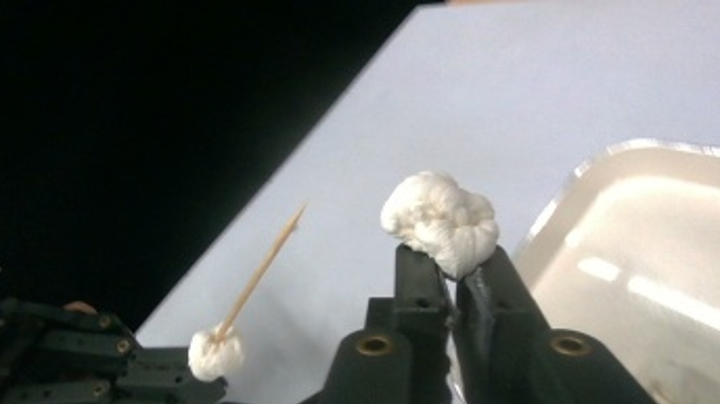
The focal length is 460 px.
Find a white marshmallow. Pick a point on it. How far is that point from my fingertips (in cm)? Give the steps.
Where the fingertips would meet: at (437, 277), depth ~ 11.2 cm
White marshmallow: at (442, 222), depth ~ 10.1 cm
Forward = object depth - fingertip depth = 10.1 - 11.2 = -1.1 cm
Right of the fingertips ~ 0.0 cm
Down from the fingertips ~ -1.3 cm
Distance = sqrt(forward**2 + right**2 + down**2) = sqrt((-1.1)**2 + 0.0**2 + (-1.3)**2) = 1.7 cm
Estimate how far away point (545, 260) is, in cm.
22.7
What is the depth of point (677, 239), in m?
0.199
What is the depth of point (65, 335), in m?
0.215
